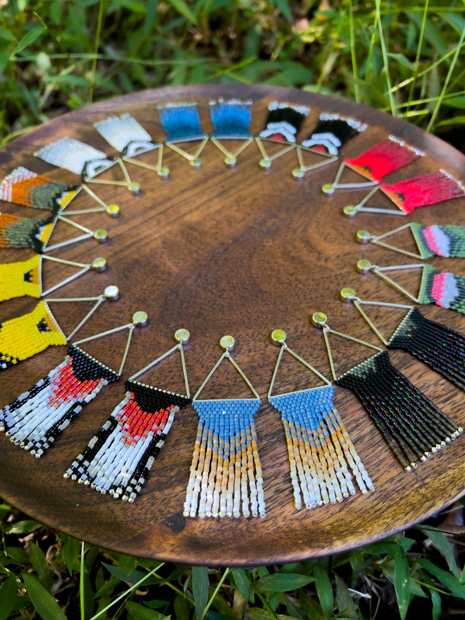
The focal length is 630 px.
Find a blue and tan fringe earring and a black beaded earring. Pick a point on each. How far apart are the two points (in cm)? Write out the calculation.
Blue and tan fringe earring: pixel (225, 454), depth: about 21.1 cm
Black beaded earring: pixel (393, 403), depth: about 22.0 cm
Difference across the image: about 6.1 cm
Depth difference = 22.0 - 21.1 = 0.9 cm
Distance = sqrt(difference across the image^2 + depth difference^2) = sqrt(6.1^2 + 0.9^2) = 6.2 cm
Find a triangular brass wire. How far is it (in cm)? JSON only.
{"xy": [213, 370], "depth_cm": 22.7}
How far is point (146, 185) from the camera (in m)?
0.28
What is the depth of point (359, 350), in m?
0.23
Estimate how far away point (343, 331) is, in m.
0.24
